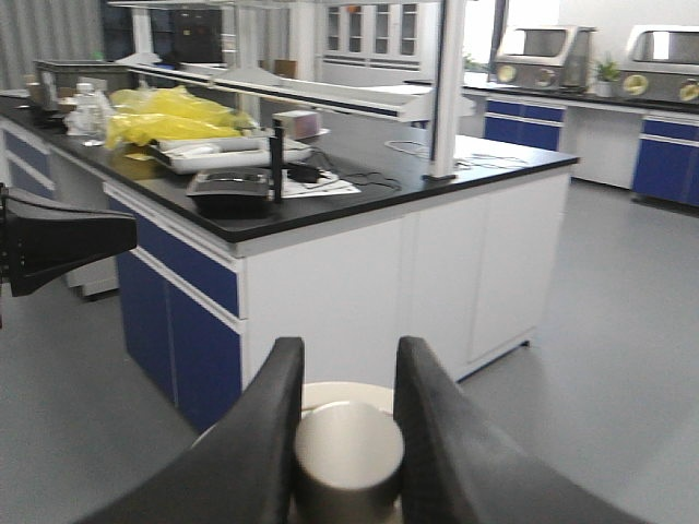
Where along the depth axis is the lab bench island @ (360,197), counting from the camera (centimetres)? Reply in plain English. Somewhere near 127 cm.
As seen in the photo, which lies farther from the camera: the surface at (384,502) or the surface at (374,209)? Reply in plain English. The more distant is the surface at (374,209).
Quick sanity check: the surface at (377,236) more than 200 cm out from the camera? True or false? False
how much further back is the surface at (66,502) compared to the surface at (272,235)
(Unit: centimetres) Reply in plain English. The surface at (66,502) is 26 cm farther back.
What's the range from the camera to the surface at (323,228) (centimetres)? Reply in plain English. The depth is 117 cm.
